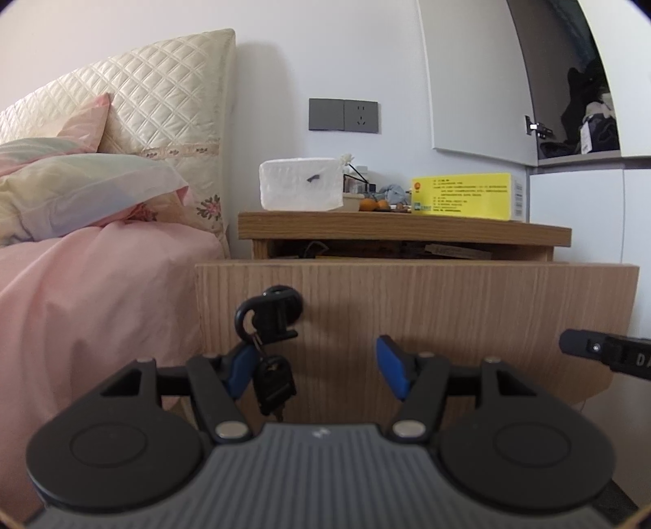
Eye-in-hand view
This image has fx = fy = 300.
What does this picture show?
A gripper is in front of a wooden bedside table with its drawer front facing the camera, next to a bed with pink bedding.

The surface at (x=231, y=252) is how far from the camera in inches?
27.0

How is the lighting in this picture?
Soft and fairly even indoor light

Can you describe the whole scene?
A black gripper with blue tips faces a wooden bedside table in a bedroom, with a black ring and key hanging on the drawer front. A white pack, a yellow box and some small items sit on top of the table. A bed with pink bedding is on the left, and a white cabinet with an open door is on the right.

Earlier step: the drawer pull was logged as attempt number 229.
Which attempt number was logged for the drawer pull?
The drawer pull was logged as attempt number 229.

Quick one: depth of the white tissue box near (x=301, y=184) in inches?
12.1

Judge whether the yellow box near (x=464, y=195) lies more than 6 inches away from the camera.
Yes

